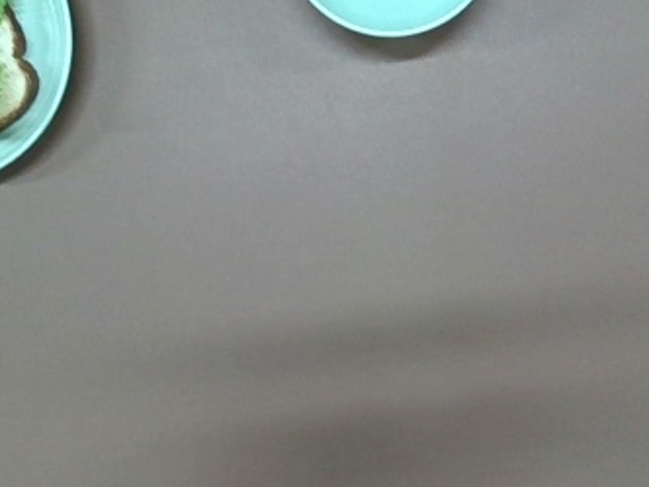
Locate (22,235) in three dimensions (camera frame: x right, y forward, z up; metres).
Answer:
(-0.212, 0.556, 0.005)

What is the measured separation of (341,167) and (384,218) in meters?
0.046

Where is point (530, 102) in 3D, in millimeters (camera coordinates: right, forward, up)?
(142, 516, 97)

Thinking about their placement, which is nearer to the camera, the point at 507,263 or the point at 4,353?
the point at 507,263

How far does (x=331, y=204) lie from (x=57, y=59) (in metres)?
0.206

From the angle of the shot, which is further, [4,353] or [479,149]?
[4,353]

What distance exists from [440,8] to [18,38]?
281mm

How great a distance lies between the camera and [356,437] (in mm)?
550

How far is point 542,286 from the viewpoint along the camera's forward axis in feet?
1.730

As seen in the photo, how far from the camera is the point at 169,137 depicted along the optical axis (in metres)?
0.540

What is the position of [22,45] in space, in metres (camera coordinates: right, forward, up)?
(-0.200, 0.532, 0.131)

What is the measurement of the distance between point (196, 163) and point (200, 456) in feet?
0.701

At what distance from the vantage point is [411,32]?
0.473 m

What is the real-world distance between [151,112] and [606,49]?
0.315 meters

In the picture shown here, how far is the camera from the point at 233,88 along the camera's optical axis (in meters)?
0.533

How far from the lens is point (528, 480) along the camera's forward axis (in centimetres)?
54.3

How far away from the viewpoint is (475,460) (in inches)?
21.44

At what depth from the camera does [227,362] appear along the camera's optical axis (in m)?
0.553

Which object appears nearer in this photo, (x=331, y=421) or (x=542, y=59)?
(x=542, y=59)

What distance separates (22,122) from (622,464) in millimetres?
489

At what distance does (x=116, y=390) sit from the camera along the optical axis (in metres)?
0.562
